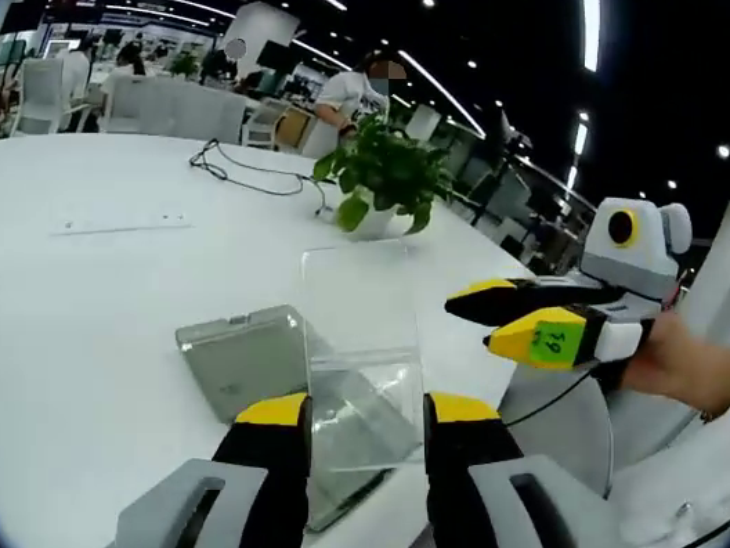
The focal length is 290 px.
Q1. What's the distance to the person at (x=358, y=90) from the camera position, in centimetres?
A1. 140.9 centimetres

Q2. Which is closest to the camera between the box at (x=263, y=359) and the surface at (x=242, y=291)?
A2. the box at (x=263, y=359)

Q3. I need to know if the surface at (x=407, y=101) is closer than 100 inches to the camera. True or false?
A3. false

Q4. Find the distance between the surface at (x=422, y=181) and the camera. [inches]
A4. 25.6 inches

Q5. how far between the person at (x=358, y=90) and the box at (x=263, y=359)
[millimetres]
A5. 1585 millimetres

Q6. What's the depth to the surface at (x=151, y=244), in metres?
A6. 0.367 metres

